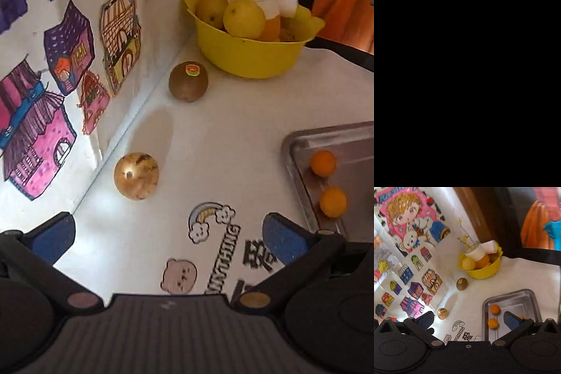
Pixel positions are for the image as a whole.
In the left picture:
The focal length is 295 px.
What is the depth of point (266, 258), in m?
0.27
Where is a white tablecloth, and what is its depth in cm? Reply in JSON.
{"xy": [225, 138], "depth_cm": 37.4}
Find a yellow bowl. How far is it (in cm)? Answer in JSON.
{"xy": [248, 46], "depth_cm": 36.5}
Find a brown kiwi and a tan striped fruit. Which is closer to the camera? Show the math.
Brown kiwi: pixel (188, 81), depth ~ 38.8 cm
Tan striped fruit: pixel (136, 174), depth ~ 29.5 cm
Compare the depths: 29.5 < 38.8
Closer: tan striped fruit
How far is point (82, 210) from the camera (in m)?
0.31
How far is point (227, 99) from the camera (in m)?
0.42
